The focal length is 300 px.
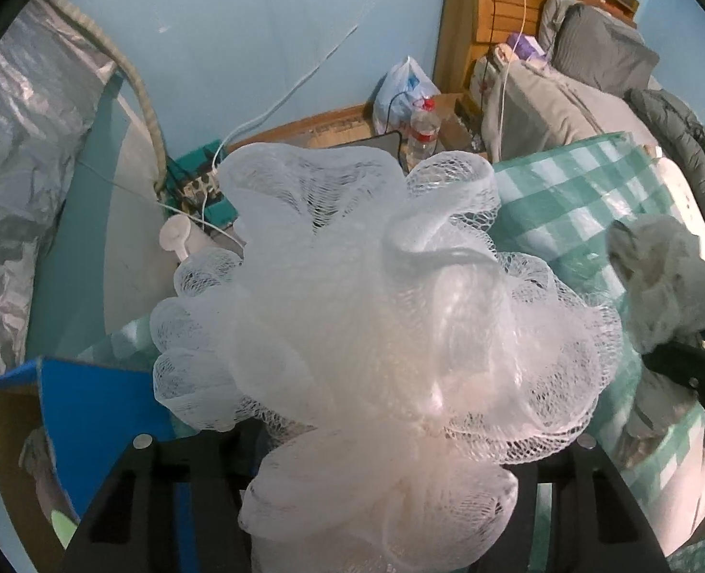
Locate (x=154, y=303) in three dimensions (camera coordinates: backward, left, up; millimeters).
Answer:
(-719, 579, -46)

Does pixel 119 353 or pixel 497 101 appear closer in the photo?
pixel 119 353

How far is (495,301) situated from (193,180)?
1202 millimetres

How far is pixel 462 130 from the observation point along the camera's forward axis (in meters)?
0.849

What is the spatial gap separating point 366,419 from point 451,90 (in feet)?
4.138

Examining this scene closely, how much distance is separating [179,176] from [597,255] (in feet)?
4.205

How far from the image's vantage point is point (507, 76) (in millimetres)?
640

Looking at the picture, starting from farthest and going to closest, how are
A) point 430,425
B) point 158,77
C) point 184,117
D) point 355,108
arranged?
1. point 355,108
2. point 184,117
3. point 158,77
4. point 430,425

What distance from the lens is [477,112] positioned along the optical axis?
33.08 inches

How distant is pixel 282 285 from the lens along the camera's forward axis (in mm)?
68

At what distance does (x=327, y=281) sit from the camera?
0.218 ft

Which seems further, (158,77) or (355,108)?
(355,108)

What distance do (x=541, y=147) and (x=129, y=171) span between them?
1.263 metres

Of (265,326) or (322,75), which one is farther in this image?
(322,75)

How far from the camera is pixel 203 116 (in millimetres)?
857

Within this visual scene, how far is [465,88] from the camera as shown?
0.870 meters

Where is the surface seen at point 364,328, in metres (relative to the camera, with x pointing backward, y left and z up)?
(-0.065, -0.003, -0.009)

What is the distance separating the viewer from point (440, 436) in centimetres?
6.3

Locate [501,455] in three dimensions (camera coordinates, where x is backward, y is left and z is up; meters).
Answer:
(-0.057, -0.037, -0.042)

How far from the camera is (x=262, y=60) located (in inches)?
29.25

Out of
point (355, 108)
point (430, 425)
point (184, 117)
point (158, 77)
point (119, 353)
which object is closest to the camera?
point (430, 425)

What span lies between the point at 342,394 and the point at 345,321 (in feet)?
0.057

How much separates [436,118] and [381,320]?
983 millimetres
